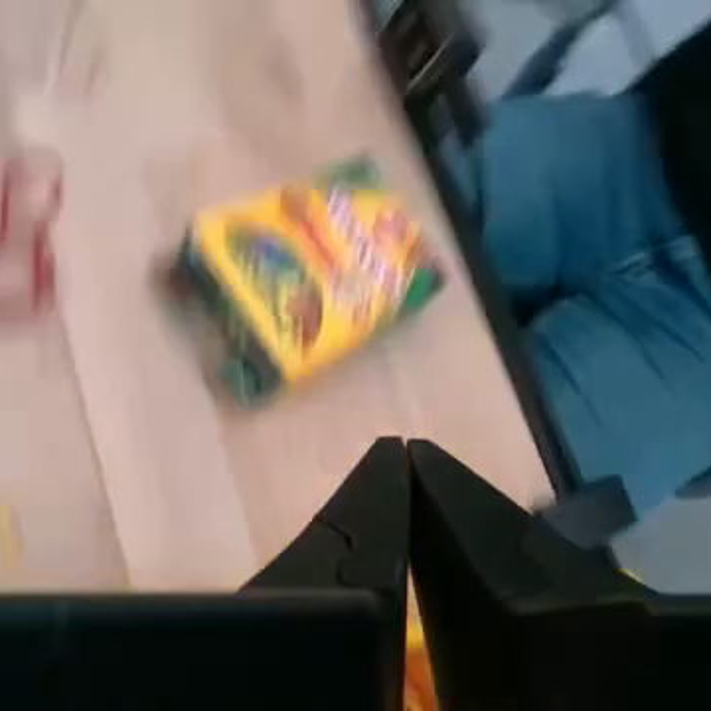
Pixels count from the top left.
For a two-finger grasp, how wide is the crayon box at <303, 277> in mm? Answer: 99mm
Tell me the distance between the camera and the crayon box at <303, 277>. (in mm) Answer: 256mm
